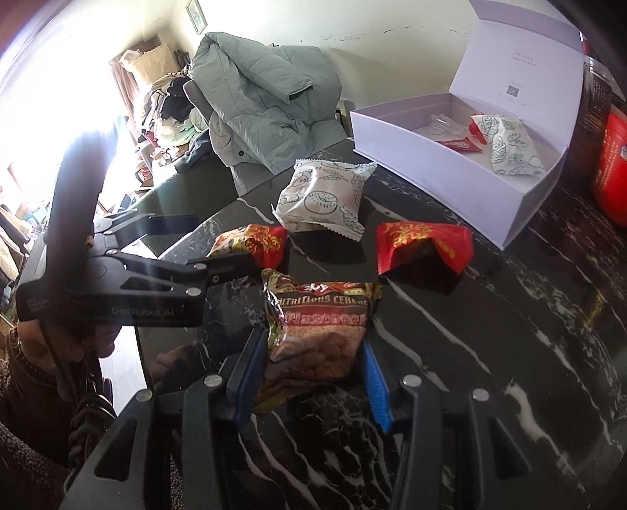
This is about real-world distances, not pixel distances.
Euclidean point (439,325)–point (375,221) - 11 centimetres.
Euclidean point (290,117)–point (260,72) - 19 centimetres.
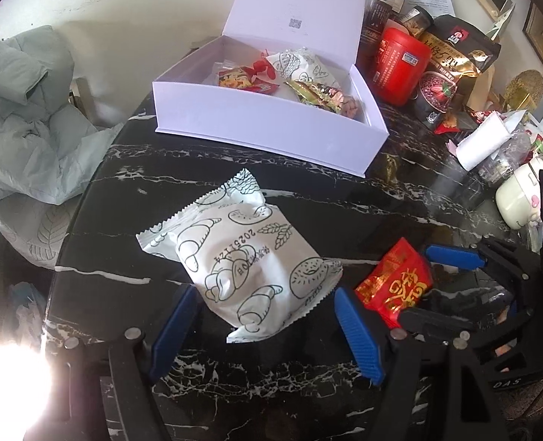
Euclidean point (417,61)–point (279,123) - 34 centimetres.
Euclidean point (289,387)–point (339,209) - 15 centimetres.
